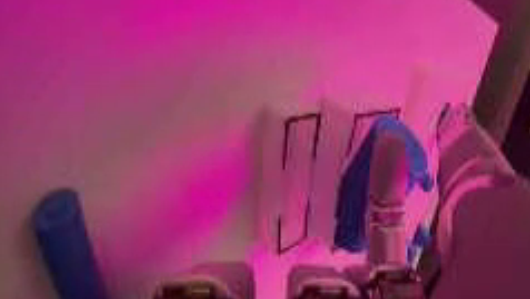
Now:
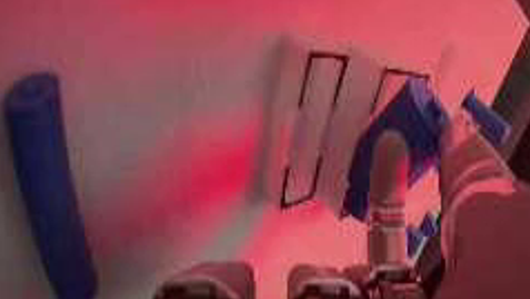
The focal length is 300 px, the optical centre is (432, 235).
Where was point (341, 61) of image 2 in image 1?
[315, 118]
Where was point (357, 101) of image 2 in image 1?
[334, 148]
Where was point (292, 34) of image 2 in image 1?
[270, 104]
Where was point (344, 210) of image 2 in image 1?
[335, 245]
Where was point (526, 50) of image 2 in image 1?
[499, 51]
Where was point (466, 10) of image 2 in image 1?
[431, 34]
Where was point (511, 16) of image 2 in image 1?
[477, 28]
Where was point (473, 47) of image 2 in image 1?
[443, 66]
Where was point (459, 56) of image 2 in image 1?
[430, 77]
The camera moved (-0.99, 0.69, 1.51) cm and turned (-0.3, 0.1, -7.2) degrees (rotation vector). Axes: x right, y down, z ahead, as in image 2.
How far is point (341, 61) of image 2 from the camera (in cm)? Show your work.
In image 1: (315, 118)
Lens distortion: too large to triangulate
Estimated depth ≈ 10.5 cm
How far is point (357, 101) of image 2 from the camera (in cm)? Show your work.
In image 1: (334, 148)
Lens distortion: too large to triangulate
Estimated depth ≈ 12.3 cm
